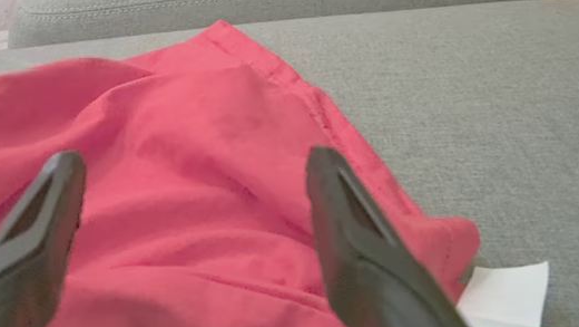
farther from camera (the spot at pixel (x=303, y=292) vs the spot at pixel (x=394, y=130)): the spot at pixel (x=394, y=130)
real distance the spot at pixel (x=558, y=45) to the spot at pixel (x=140, y=182): 26.2 centimeters
closest to lens, the spot at pixel (x=67, y=191) or the spot at pixel (x=558, y=45): the spot at pixel (x=67, y=191)
camera depth of the spot at pixel (x=130, y=272): 18.3 centimeters
range to the spot at pixel (x=556, y=70): 32.8 centimeters
est. distance the spot at pixel (x=394, y=130) to the spot at pixel (x=556, y=70): 10.9 centimeters
the spot at pixel (x=140, y=182) camera depth: 24.3 centimeters
Euclidean distance the spot at pixel (x=67, y=191) to the spot at pixel (x=303, y=292): 11.4 centimeters
